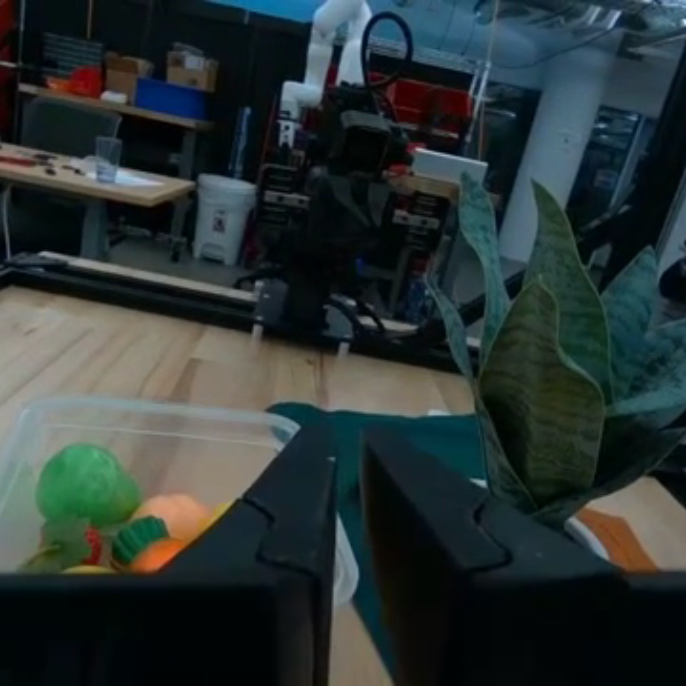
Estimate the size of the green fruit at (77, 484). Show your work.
Real span ≈ 5.4 cm
Edges: (37, 484), (136, 484)
Apparent span = 136 − 37 = 99 px
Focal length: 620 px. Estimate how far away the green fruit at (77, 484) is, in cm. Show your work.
Distance = focal length × real span / apparent span = 620 × 5.4 / 99 = 33.8 cm
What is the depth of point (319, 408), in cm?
58.4
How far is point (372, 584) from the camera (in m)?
0.369
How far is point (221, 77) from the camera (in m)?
4.622
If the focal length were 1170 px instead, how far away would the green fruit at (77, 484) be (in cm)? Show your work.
Distance = focal length × real span / apparent span = 1170 × 5.4 / 99 = 63.8 cm
